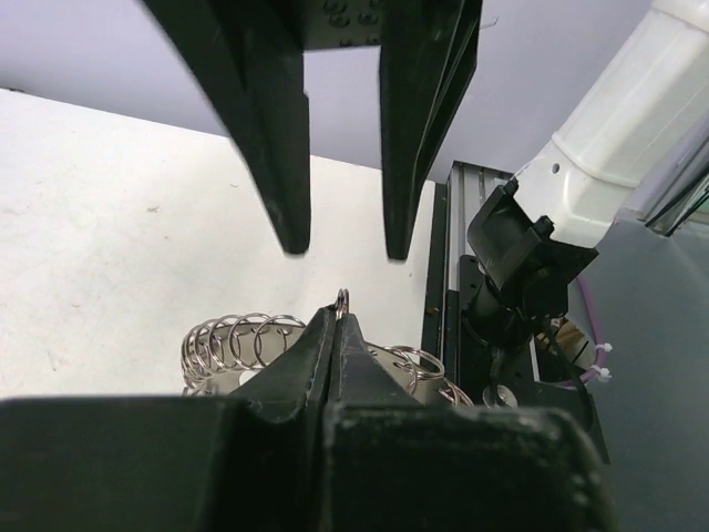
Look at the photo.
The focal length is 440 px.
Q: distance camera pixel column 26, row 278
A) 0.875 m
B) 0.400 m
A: B
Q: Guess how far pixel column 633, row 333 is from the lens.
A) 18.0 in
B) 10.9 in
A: A
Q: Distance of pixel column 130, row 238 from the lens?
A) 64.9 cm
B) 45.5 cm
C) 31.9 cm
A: B
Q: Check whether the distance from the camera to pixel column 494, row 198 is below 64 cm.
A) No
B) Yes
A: B
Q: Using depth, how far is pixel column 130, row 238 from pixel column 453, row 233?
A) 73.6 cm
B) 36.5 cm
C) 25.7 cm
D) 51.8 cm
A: B
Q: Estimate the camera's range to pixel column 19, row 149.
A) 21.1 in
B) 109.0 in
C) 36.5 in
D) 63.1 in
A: A
